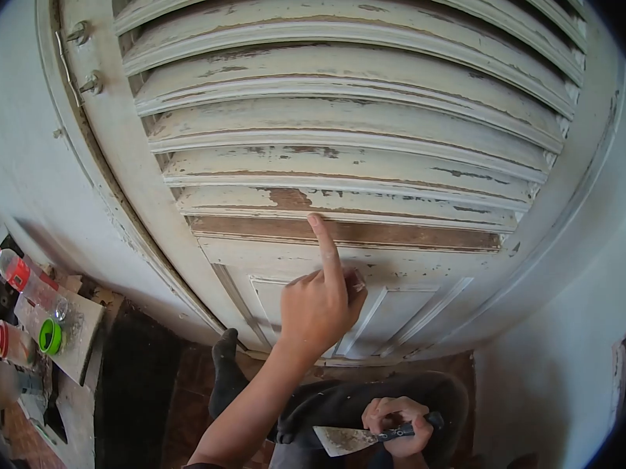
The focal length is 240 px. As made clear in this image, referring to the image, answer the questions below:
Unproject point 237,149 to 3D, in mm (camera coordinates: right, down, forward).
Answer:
(-73, -82, 214)

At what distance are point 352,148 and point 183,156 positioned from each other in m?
0.173

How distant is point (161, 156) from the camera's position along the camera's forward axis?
207mm

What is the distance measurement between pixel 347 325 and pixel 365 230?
114mm

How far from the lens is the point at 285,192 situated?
0.809 ft

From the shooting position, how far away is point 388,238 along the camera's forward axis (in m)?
0.280

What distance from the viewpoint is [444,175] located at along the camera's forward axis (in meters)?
0.209

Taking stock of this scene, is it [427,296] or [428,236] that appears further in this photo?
[427,296]

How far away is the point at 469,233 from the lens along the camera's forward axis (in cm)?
27.2

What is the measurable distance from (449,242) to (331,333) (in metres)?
0.187

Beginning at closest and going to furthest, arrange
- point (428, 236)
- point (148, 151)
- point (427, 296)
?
point (148, 151) < point (428, 236) < point (427, 296)

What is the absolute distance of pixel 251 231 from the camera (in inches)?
11.25

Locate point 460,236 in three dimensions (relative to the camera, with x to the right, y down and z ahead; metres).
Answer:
(0.193, 0.003, 0.273)

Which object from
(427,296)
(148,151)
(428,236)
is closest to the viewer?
(148,151)

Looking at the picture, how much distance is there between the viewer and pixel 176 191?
0.245 meters

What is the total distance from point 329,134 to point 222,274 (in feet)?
1.009

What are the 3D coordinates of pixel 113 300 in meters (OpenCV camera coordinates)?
(-0.678, 0.230, 0.587)

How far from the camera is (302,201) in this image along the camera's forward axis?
0.808 feet

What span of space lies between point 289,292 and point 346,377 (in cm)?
84.2

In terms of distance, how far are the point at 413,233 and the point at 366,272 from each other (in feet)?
0.322

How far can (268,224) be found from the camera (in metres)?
0.283

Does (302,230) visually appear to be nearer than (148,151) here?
No

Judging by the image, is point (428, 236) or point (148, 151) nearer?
point (148, 151)
